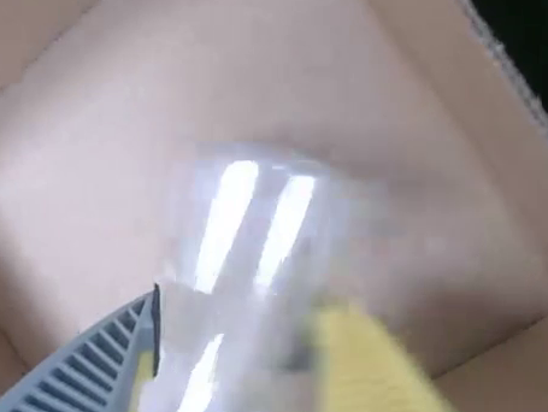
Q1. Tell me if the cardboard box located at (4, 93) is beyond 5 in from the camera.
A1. Yes.

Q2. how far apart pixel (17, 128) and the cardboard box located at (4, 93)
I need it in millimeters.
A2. Roughly 13 mm.

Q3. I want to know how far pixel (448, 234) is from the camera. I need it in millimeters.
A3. Roughly 170 mm.

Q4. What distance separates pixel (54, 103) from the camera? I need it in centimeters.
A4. Roughly 18.3 cm.

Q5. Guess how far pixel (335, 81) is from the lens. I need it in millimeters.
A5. Roughly 168 mm.

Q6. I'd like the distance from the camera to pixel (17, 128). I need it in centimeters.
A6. Roughly 18.7 cm.

